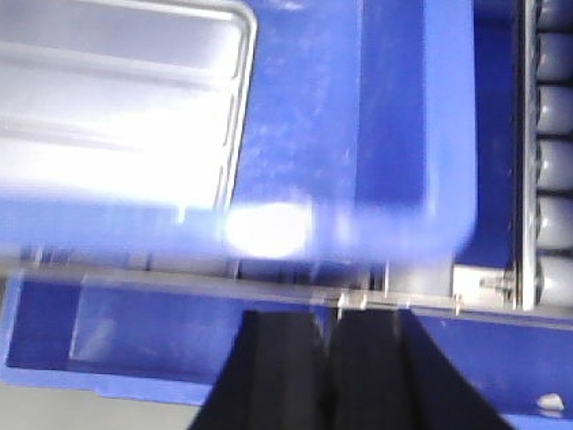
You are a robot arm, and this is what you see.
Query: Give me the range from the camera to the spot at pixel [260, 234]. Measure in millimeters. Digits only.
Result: 219
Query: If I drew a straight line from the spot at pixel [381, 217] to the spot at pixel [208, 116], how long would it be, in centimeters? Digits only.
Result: 19.2
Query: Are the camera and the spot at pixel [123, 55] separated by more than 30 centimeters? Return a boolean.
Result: True
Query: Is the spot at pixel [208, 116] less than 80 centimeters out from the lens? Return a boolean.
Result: True
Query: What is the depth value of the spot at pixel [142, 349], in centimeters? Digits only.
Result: 82.6
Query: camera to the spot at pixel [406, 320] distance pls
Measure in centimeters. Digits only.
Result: 10.9
